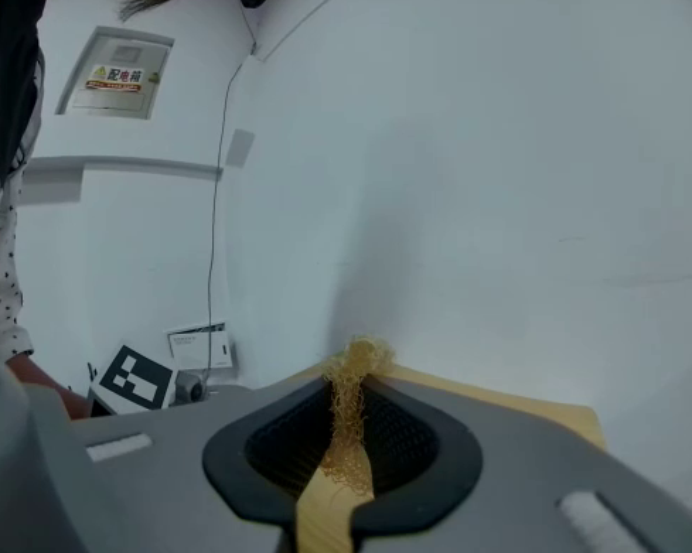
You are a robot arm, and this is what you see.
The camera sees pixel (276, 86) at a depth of 73.2 cm.
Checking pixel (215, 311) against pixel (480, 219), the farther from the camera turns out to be pixel (215, 311).
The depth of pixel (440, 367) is 44.5 cm.
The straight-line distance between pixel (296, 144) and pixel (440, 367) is 80.6 cm.
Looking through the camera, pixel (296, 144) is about 67.1 cm away.
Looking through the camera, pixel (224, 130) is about 85.7 cm away.
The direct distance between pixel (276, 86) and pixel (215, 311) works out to 111.1 cm.
